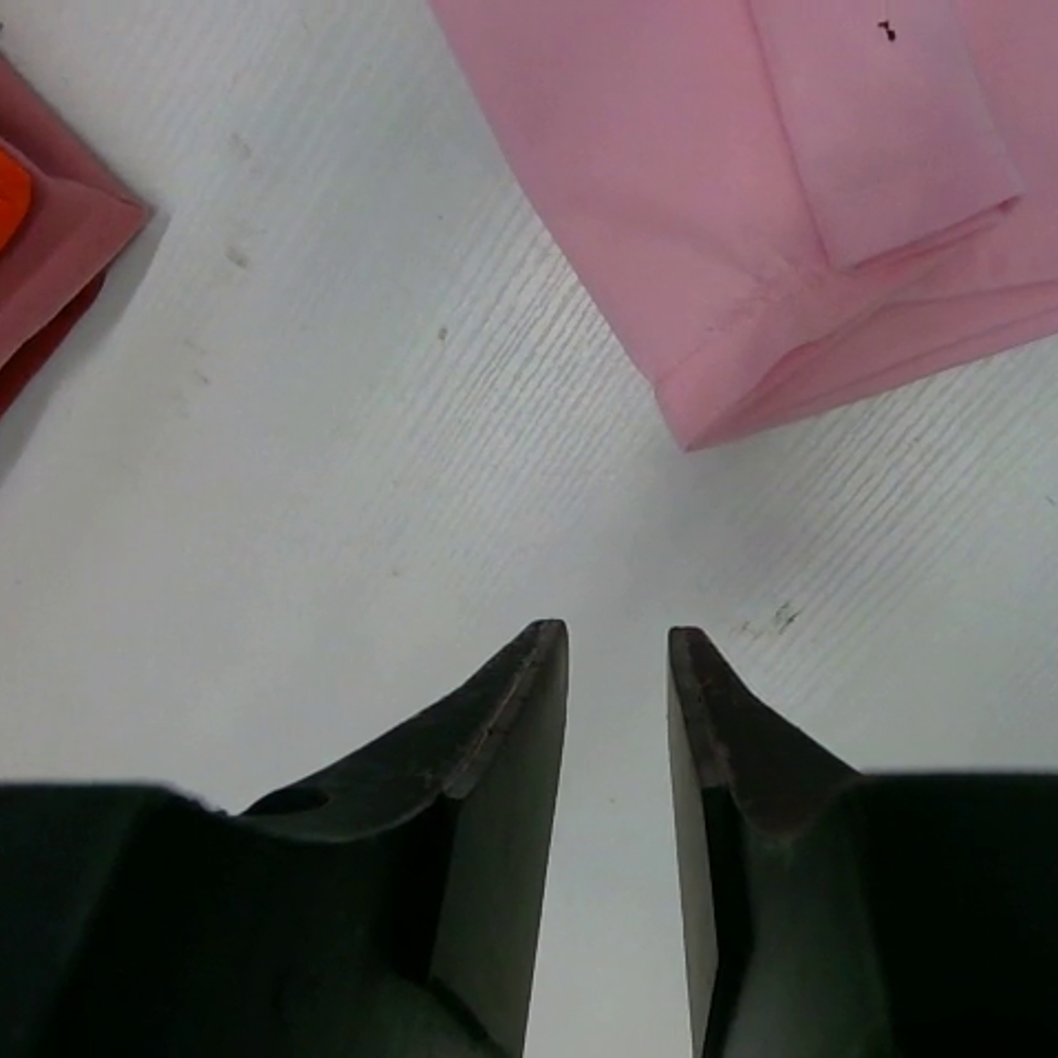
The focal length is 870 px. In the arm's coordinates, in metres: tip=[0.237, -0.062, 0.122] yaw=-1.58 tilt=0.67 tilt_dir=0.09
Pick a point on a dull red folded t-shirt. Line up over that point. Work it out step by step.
Dull red folded t-shirt: pixel (62, 232)
Spot straight below the gripper: (657, 520)
Offset right in the picture ≈ -0.152 m
Offset up in the picture ≈ 0.079 m
Picture right, in the arm's axes = (cos(yaw), sin(yaw)) = (cos(-1.58), sin(-1.58)) = (-0.009, -1.000)
Picture up, in the arm's axes = (-sin(yaw), cos(yaw)) = (1.000, -0.009)
Move = offset right × picture right + offset up × picture up = -0.152 × (-0.009, -1.000) + 0.079 × (1.000, -0.009) = (0.080, 0.151) m
New position = tip + move = (0.237, -0.062) + (0.080, 0.151) = (0.317, 0.089) m
Distance to move = √(0.080² + 0.151²) = 0.171 m
Lined up before moving (within 0.02 m)? 0.171 ≥ 0.02, so no
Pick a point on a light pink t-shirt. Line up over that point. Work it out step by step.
Light pink t-shirt: pixel (1010, 199)
Spot straight below the gripper: (657, 520)
Offset right in the picture ≈ 0.091 m
Offset up in the picture ≈ 0.088 m
Picture right, in the arm's axes = (cos(yaw), sin(yaw)) = (cos(-1.58), sin(-1.58)) = (-0.009, -1.000)
Picture up, in the arm's axes = (-sin(yaw), cos(yaw)) = (1.000, -0.009)
Move = offset right × picture right + offset up × picture up = 0.091 × (-0.009, -1.000) + 0.088 × (1.000, -0.009) = (0.087, -0.092) m
New position = tip + move = (0.237, -0.062) + (0.087, -0.092) = (0.324, -0.154) m
Distance to move = √(0.087² + (-0.092)²) = 0.127 m
Lined up before moving (within 0.02 m)? 0.127 ≥ 0.02, so no
